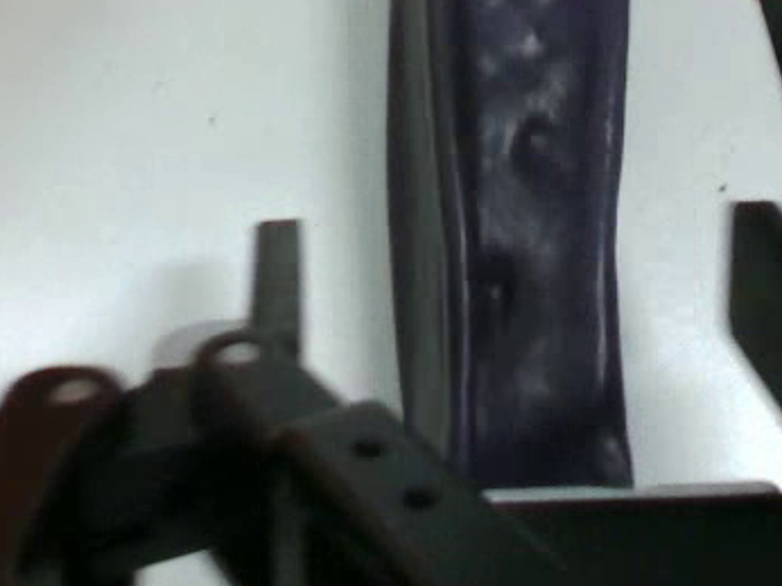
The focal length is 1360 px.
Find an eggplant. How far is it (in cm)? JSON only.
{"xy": [520, 143], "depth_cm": 21.0}
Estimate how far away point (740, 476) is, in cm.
22.9
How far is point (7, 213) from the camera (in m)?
0.238
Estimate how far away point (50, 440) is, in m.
0.130
